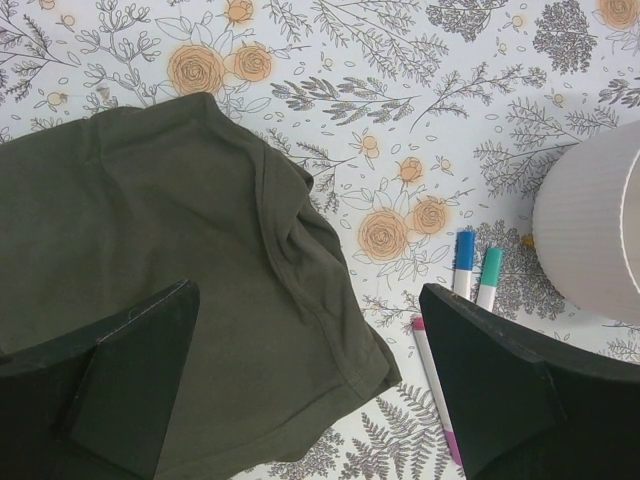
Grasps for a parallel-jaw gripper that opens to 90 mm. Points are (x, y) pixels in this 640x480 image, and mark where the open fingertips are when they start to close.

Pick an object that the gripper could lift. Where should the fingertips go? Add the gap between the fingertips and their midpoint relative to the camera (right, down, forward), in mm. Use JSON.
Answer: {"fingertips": [[475, 314], [500, 233]], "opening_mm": 68, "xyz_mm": [141, 24, 313]}

